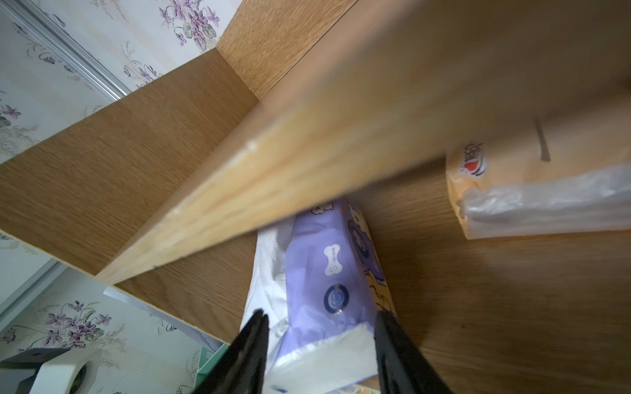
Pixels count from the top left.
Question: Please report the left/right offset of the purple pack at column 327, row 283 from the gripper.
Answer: 0.6 cm to the right.

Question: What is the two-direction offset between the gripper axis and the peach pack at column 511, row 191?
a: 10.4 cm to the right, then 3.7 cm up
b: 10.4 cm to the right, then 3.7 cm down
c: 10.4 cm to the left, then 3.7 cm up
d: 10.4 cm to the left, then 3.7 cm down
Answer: a: 10.4 cm to the right, then 3.7 cm up

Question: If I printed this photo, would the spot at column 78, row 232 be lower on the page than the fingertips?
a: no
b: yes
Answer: a: no

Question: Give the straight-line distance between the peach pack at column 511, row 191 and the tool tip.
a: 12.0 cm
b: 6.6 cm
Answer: a: 12.0 cm

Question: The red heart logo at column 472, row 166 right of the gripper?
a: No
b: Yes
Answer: b: Yes

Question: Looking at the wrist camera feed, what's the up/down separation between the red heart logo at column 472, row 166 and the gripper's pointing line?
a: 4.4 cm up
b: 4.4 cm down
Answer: a: 4.4 cm up

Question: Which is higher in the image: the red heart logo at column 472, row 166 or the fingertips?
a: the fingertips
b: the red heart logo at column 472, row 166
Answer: b: the red heart logo at column 472, row 166

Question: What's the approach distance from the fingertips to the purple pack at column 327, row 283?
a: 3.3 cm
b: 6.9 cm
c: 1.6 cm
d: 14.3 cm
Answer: a: 3.3 cm

